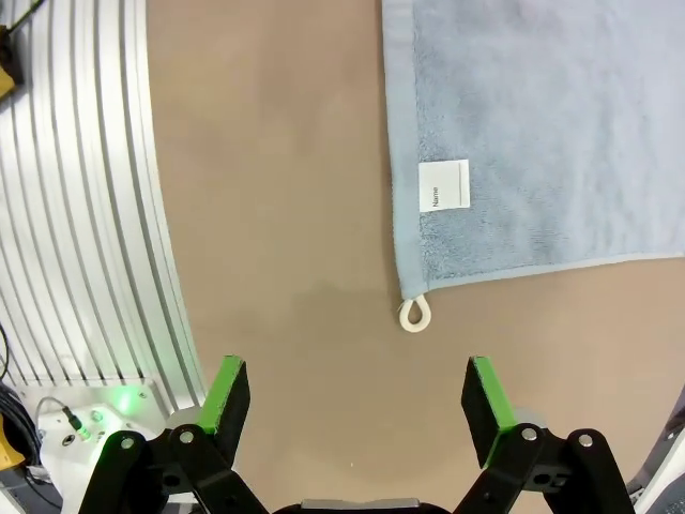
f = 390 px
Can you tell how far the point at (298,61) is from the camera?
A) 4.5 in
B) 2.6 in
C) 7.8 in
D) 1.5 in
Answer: C
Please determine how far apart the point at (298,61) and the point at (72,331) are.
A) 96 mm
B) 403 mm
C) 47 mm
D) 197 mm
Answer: B
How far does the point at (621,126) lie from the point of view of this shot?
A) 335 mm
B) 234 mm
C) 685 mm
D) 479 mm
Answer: B
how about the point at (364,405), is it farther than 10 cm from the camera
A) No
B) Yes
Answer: B
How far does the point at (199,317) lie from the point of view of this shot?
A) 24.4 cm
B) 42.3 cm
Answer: A
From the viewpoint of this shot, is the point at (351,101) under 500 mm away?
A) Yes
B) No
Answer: A
